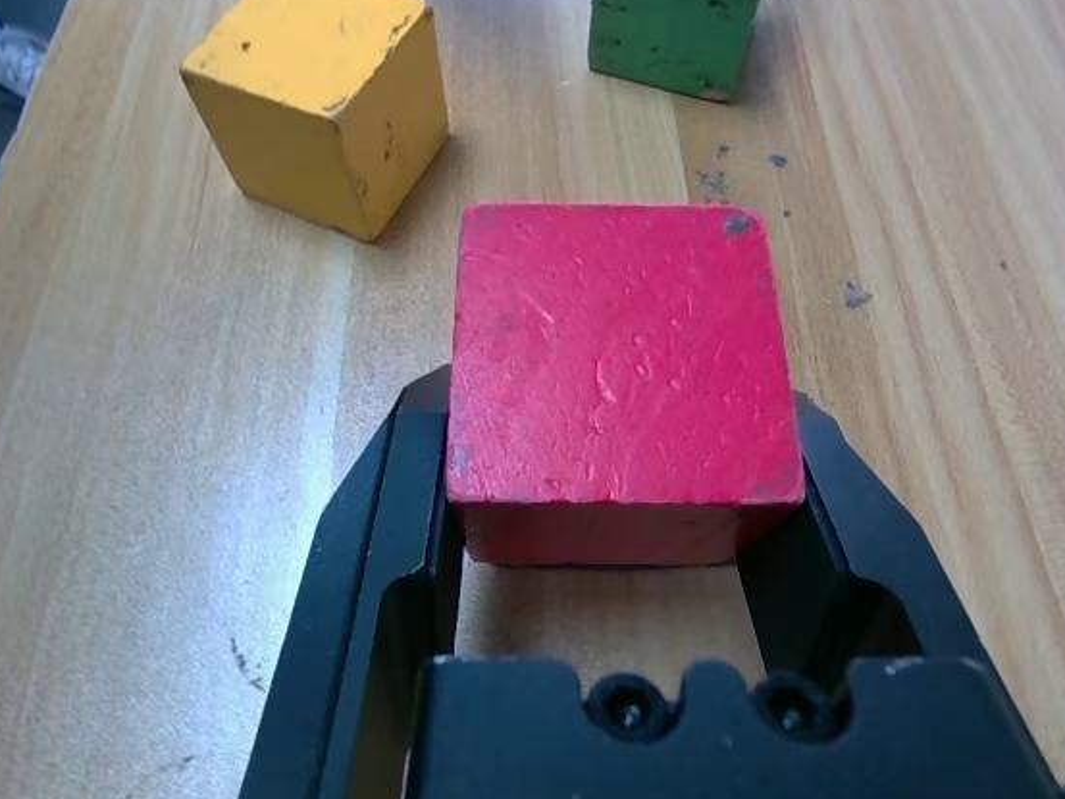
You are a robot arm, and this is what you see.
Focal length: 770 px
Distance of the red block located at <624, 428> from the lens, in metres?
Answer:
0.091m
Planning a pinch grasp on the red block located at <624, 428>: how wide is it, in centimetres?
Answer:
4.1cm
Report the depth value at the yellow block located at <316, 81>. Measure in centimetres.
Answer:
15.1cm
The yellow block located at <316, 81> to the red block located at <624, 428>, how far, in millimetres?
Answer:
102mm
